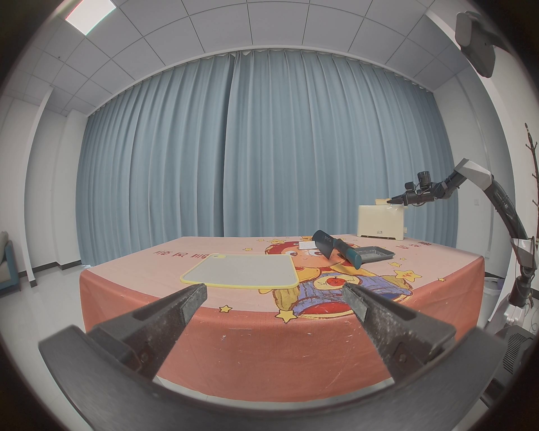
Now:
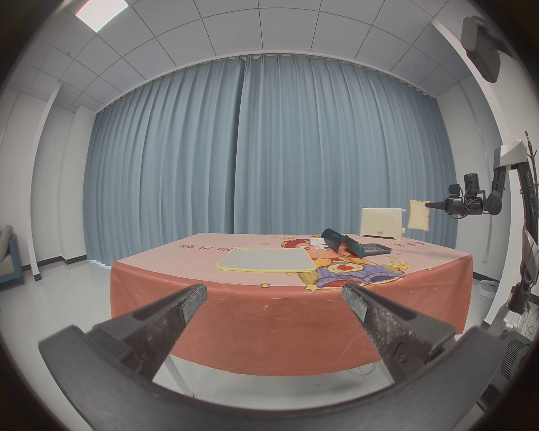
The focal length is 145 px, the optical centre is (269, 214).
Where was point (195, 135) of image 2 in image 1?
[183, 134]
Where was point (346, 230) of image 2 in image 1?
[343, 230]
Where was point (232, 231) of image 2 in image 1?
[221, 233]
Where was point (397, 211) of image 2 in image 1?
[398, 208]
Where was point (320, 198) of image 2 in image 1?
[314, 196]
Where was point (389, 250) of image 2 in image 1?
[391, 254]
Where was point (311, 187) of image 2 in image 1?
[304, 185]
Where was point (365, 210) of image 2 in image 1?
[362, 208]
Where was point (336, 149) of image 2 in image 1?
[330, 145]
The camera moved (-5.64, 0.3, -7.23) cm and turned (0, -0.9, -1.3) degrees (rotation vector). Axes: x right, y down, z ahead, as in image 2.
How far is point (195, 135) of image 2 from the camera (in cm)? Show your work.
In image 1: (183, 134)
Lens distortion: too large to triangulate
Estimated depth: about 127.5 cm
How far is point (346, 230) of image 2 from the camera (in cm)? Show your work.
In image 1: (343, 230)
Lens distortion: too large to triangulate
Estimated depth: about 127.2 cm
